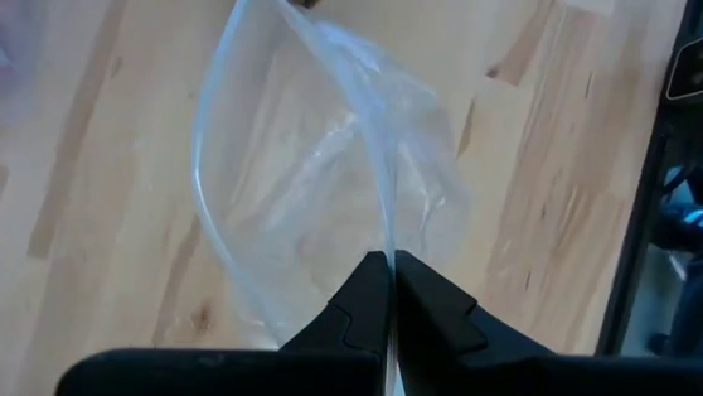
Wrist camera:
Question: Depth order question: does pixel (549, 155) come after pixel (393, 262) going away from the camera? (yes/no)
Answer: yes

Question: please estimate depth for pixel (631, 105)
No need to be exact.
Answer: 323 millimetres

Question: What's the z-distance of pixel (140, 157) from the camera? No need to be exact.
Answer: 289 millimetres

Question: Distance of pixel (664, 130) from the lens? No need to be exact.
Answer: 319 millimetres

